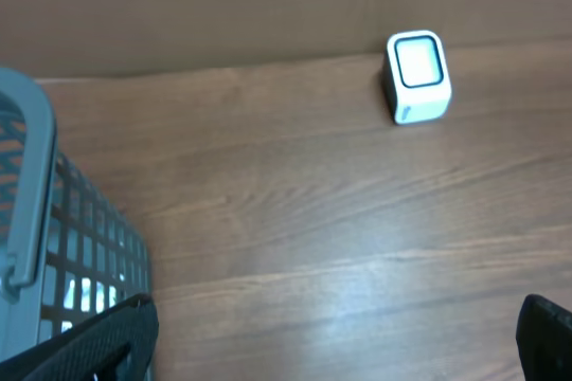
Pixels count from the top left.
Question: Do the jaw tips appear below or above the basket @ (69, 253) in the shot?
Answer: below

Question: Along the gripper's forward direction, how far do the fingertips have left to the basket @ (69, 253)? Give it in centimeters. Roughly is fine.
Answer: 14

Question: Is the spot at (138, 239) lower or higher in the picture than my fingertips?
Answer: higher

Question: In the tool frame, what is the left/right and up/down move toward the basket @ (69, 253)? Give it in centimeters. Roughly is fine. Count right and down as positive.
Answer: -20, 9

